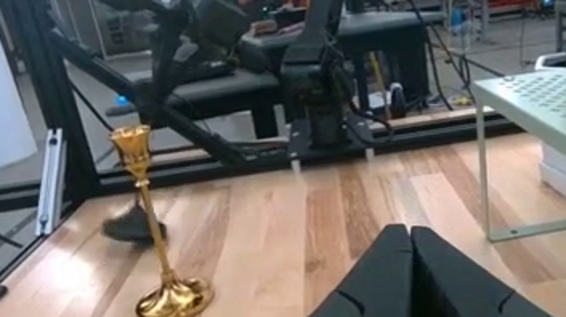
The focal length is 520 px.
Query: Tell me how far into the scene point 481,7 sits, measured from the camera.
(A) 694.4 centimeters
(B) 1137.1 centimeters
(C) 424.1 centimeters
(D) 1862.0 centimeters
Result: (C)
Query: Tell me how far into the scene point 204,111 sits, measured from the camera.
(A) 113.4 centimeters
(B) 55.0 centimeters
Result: (A)
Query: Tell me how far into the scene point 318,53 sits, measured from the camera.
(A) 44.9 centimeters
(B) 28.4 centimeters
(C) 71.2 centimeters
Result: (C)
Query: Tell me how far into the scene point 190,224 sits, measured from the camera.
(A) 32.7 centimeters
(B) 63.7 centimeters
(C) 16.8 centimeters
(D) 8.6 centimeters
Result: (B)
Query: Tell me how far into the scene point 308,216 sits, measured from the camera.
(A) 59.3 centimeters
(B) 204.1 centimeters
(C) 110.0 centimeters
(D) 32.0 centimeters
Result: (A)
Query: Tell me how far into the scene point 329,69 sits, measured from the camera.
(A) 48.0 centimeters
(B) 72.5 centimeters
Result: (B)
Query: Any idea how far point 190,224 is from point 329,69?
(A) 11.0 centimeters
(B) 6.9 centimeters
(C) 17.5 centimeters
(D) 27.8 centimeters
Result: (D)
